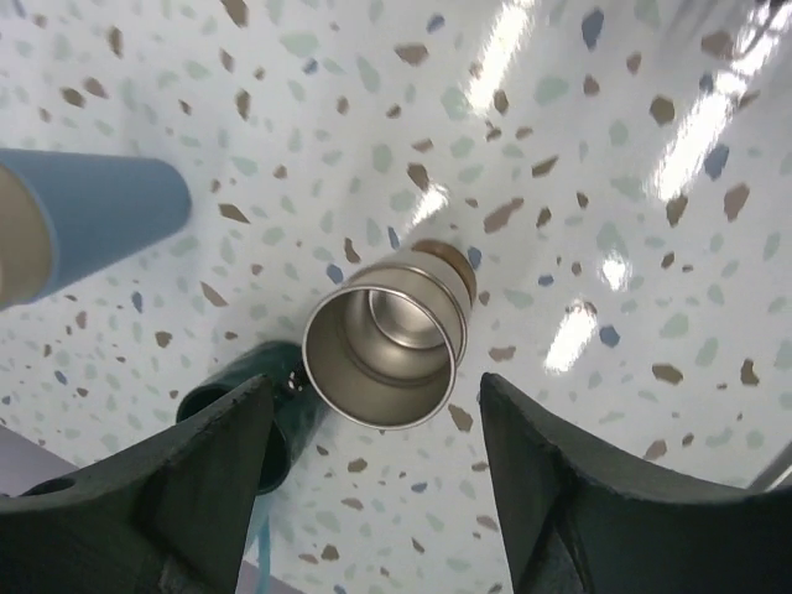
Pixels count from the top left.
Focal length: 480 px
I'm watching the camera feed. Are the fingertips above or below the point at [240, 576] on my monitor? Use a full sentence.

In the picture, the fingertips are above the point at [240, 576].

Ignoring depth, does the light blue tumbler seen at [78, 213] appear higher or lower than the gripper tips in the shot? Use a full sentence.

The light blue tumbler seen at [78, 213] is higher in the shot.

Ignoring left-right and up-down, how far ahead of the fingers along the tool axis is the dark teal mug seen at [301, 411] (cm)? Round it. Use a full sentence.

For the fingertips to be even with the dark teal mug seen at [301, 411], the arm must advance 8 cm.

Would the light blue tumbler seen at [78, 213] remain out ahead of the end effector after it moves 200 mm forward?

Nope

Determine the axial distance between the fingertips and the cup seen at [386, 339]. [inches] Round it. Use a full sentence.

The fingertips would draw even with the cup seen at [386, 339] after a forward move of 5 in.

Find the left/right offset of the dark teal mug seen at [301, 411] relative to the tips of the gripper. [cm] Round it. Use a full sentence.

To line the gripper up with the dark teal mug seen at [301, 411], it needs to move 6 cm to the left.

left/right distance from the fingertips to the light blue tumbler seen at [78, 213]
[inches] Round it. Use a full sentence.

The arm's lateral step to align the jaws with the light blue tumbler seen at [78, 213] is 7 in to the left.

